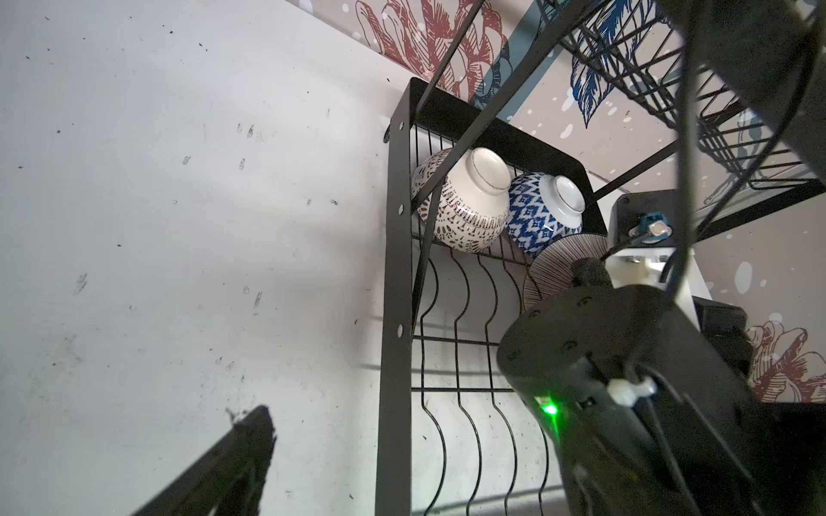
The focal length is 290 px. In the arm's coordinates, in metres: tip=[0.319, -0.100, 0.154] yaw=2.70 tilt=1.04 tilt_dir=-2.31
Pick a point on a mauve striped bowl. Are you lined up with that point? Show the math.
Mauve striped bowl: pixel (558, 263)
Going straight down, the gripper lands at: (317, 422)
Offset right in the image ≈ 0.240 m
Offset up in the image ≈ 0.147 m
Image right, in the arm's axes = (cos(yaw), sin(yaw)) = (cos(2.70), sin(2.70)) = (-0.904, 0.427)
Image up, in the arm's axes = (-sin(yaw), cos(yaw)) = (-0.427, -0.904)
Move = offset right × image right + offset up × image up = 0.240 × (-0.904, 0.427) + 0.147 × (-0.427, -0.904) = (-0.280, -0.030) m
New position = tip + move = (0.319, -0.100) + (-0.280, -0.030) = (0.039, -0.130) m
Length of the move = √((-0.280)² + (-0.030)²) = 0.282 m
Lined up (within 0.02 m)? 0.282 ≥ 0.02, so no
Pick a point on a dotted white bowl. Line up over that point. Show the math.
Dotted white bowl: pixel (465, 205)
Going straight down, the gripper lands at: (317, 422)
Offset right in the image ≈ 0.098 m
Offset up in the image ≈ 0.165 m
Image right, in the arm's axes = (cos(yaw), sin(yaw)) = (cos(2.70), sin(2.70)) = (-0.904, 0.427)
Image up, in the arm's axes = (-sin(yaw), cos(yaw)) = (-0.427, -0.904)
Move = offset right × image right + offset up × image up = 0.098 × (-0.904, 0.427) + 0.165 × (-0.427, -0.904) = (-0.159, -0.107) m
New position = tip + move = (0.319, -0.100) + (-0.159, -0.107) = (0.160, -0.207) m
Length of the move = √((-0.159)² + (-0.107)²) = 0.192 m
Lined up to begin with (within 0.02 m)? 0.192 ≥ 0.02, so no
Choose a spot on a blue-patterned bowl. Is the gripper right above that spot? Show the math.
Blue-patterned bowl: pixel (538, 210)
Going straight down, the gripper lands at: (317, 422)
Offset right in the image ≈ 0.201 m
Offset up in the image ≈ 0.192 m
Image right, in the arm's axes = (cos(yaw), sin(yaw)) = (cos(2.70), sin(2.70)) = (-0.904, 0.427)
Image up, in the arm's axes = (-sin(yaw), cos(yaw)) = (-0.427, -0.904)
Move = offset right × image right + offset up × image up = 0.201 × (-0.904, 0.427) + 0.192 × (-0.427, -0.904) = (-0.264, -0.088) m
New position = tip + move = (0.319, -0.100) + (-0.264, -0.088) = (0.055, -0.188) m
Length of the move = √((-0.264)² + (-0.088)²) = 0.278 m
Lined up (within 0.02 m)? 0.278 ≥ 0.02, so no
